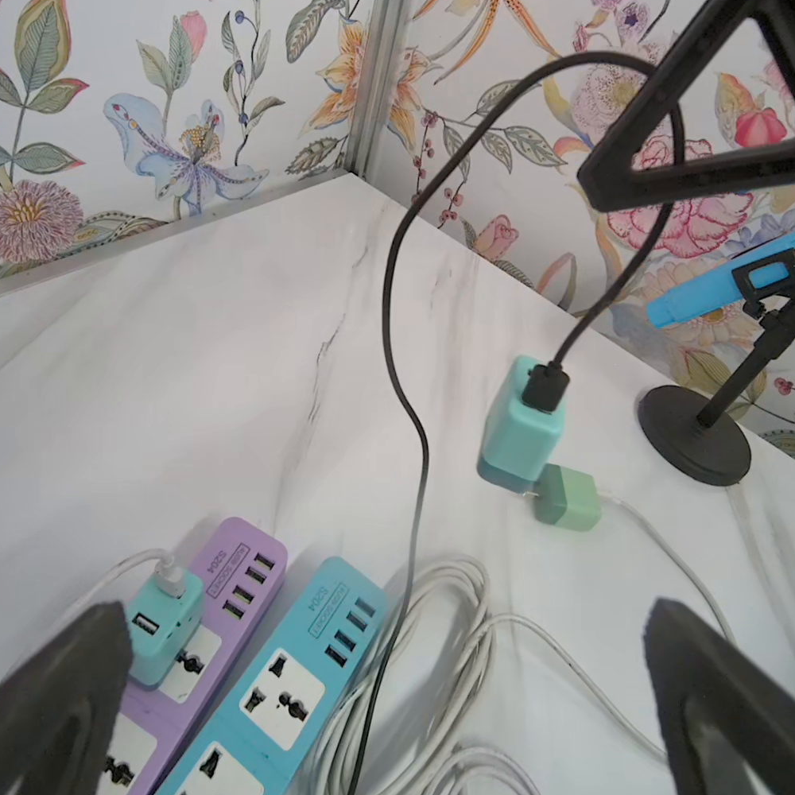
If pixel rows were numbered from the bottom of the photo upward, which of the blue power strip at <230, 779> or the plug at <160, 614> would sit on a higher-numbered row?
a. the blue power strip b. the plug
b
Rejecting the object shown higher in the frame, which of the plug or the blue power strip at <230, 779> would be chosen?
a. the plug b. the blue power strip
b
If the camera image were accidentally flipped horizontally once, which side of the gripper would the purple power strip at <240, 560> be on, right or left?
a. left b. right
b
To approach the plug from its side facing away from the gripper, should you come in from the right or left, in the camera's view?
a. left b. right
a
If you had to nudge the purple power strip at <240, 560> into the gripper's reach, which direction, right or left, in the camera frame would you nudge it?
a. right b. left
a
